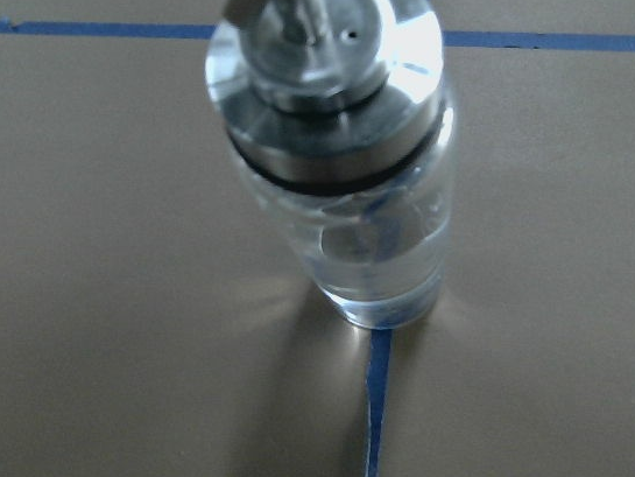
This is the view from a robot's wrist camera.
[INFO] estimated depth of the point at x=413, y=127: 11.3 cm
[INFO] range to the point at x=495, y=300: 25.3 cm
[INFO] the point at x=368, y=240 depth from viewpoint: 14.6 cm
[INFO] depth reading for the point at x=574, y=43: 28.7 cm
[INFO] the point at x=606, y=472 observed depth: 22.4 cm
